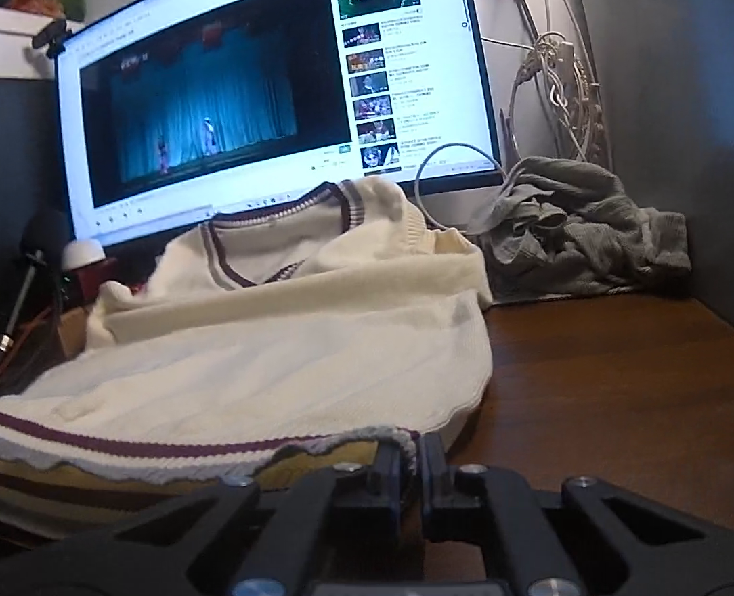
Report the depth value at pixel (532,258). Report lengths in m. 0.389
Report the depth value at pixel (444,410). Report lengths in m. 0.218
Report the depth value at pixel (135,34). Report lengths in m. 0.590
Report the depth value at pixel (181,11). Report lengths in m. 0.570
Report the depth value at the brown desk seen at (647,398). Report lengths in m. 0.220
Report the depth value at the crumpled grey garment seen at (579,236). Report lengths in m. 0.385
